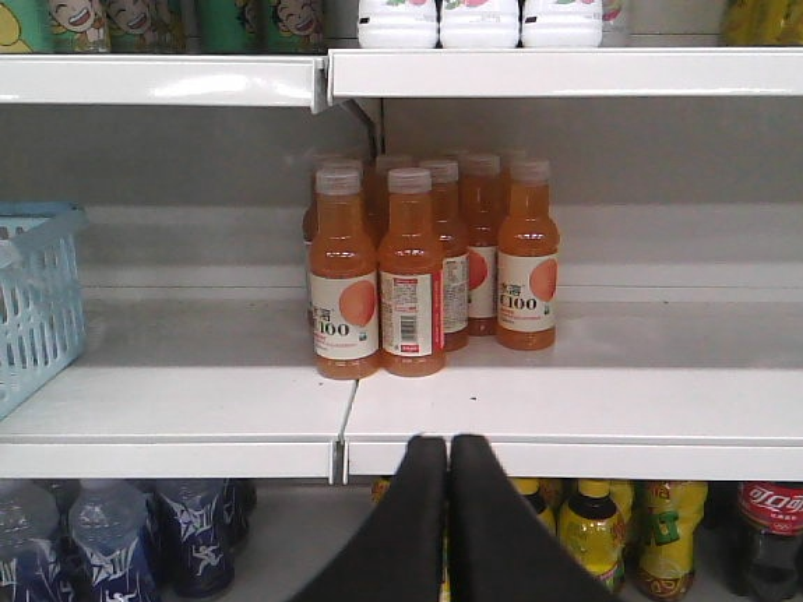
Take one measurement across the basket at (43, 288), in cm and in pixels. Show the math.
Physical size ≈ 18.6 cm
Edges: (43, 203), (43, 384)
Apparent size = 384 − 203 = 181 px
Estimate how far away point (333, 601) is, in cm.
7.0
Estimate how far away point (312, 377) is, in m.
0.676
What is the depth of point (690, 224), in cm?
85.2
